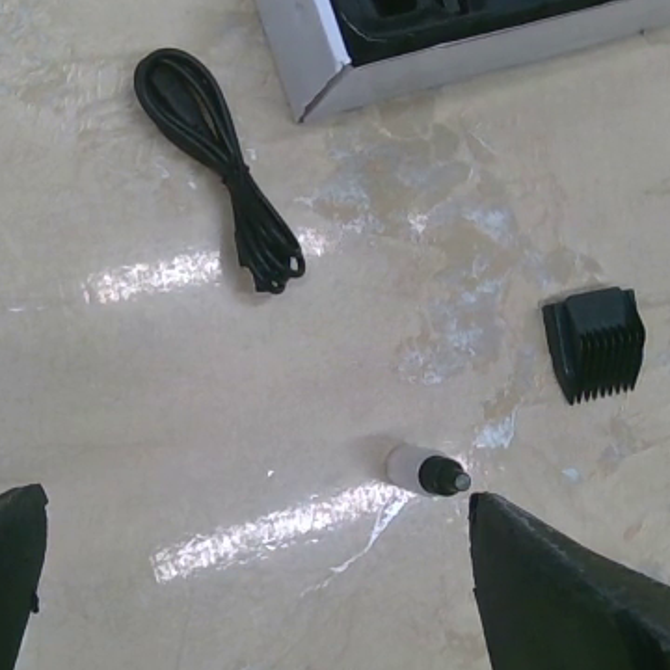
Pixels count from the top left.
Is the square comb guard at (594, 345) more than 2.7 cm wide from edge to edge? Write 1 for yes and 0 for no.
1
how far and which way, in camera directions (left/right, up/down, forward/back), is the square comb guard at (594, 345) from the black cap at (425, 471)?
right: 9.1 cm / up: 5.6 cm / forward: 4.8 cm
